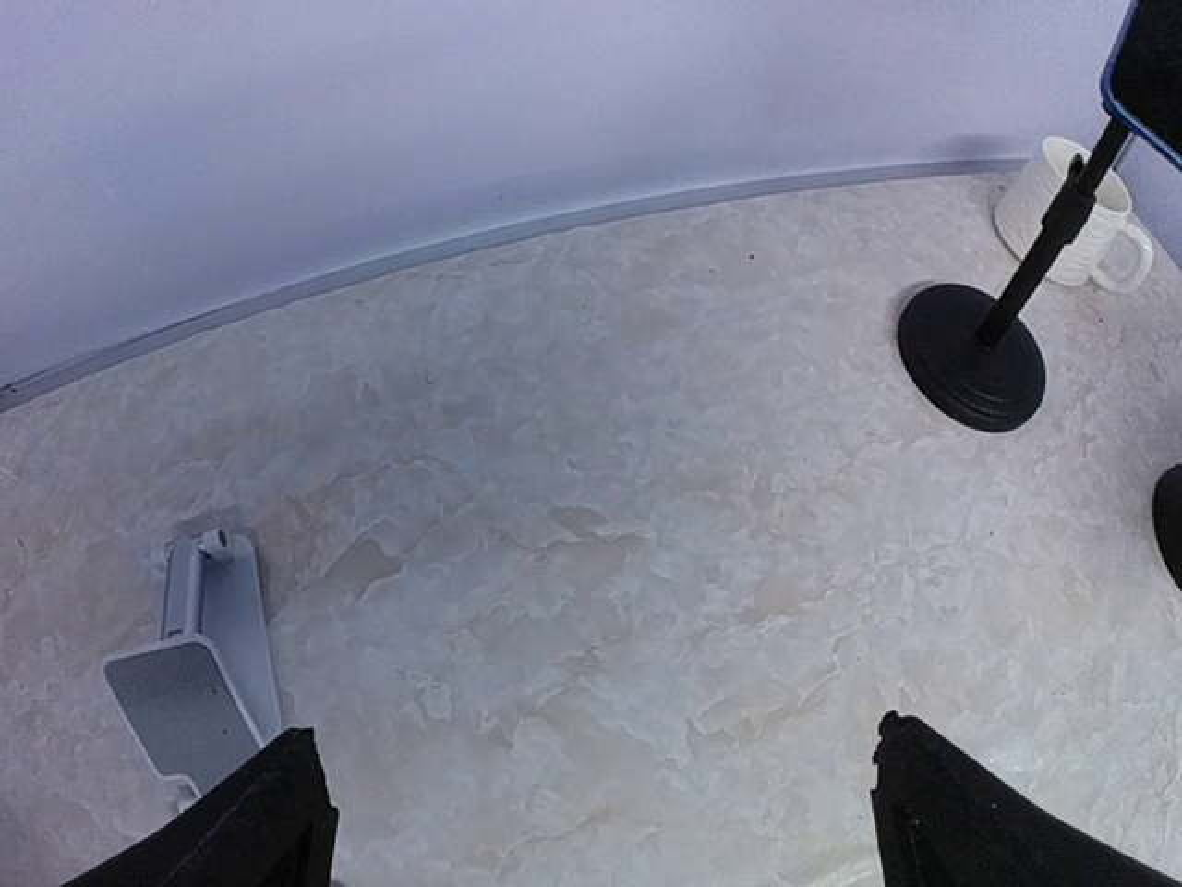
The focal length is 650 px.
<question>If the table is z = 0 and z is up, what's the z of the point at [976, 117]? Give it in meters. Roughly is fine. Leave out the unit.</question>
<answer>0.04</answer>
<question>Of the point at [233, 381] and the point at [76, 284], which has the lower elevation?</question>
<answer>point at [233, 381]</answer>
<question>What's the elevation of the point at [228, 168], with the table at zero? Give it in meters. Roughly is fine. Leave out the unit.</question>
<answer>0.09</answer>
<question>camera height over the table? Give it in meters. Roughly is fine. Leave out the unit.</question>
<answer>0.31</answer>
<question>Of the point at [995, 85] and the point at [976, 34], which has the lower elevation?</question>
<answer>point at [995, 85]</answer>
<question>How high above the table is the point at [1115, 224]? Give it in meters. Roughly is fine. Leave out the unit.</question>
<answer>0.07</answer>
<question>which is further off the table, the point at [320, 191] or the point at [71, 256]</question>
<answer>point at [71, 256]</answer>
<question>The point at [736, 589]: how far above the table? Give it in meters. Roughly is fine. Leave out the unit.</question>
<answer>0.00</answer>
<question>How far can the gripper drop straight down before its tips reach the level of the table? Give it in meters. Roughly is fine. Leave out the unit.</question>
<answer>0.20</answer>
